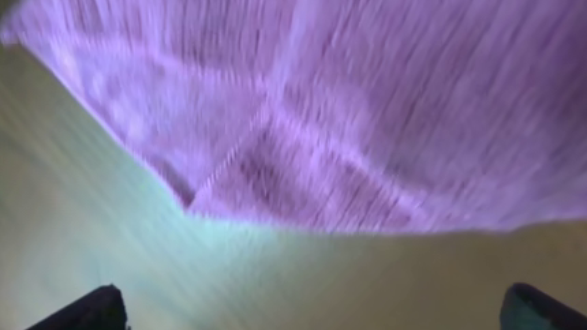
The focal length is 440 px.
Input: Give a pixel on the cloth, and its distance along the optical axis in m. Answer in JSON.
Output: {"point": [422, 75], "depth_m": 0.16}
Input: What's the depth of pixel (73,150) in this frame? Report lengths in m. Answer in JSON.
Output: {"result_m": 0.24}
